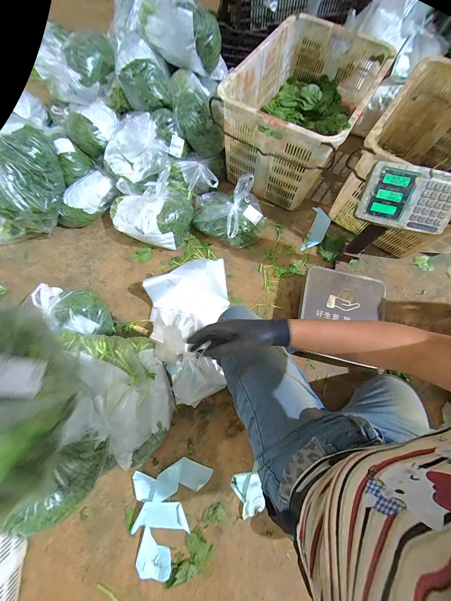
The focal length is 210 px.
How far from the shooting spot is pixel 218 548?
644 millimetres

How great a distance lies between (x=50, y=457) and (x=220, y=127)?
1.165 meters

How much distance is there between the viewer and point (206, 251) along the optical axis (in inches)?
37.99

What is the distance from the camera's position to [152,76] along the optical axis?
33.27 inches

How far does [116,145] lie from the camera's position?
2.941 feet

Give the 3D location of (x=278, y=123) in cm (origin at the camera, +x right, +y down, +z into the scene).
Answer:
(17.5, -58.2, 68.3)

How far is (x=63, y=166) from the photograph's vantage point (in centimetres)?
91.1

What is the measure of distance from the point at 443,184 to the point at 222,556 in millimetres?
1261

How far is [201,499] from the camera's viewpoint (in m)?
0.668

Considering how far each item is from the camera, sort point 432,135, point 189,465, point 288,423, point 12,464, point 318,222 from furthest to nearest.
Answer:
point 432,135, point 318,222, point 189,465, point 288,423, point 12,464

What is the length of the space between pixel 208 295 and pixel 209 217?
1.113 ft

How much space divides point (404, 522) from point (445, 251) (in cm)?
134.7

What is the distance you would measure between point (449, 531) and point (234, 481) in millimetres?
731

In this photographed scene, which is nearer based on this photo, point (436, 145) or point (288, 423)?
point (288, 423)

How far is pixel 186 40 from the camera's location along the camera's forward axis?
84.4cm

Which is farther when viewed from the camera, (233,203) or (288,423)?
(233,203)

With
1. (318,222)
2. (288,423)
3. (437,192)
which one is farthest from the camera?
(318,222)

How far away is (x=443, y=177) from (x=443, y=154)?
3.432ft

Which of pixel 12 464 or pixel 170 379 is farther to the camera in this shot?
pixel 170 379

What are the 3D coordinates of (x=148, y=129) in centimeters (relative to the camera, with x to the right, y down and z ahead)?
(-32.1, -71.1, 86.6)

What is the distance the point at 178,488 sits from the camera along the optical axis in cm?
67.4

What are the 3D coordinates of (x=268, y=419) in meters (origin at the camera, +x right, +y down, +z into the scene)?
(0.090, 0.253, 0.441)

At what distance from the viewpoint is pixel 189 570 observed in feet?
2.023
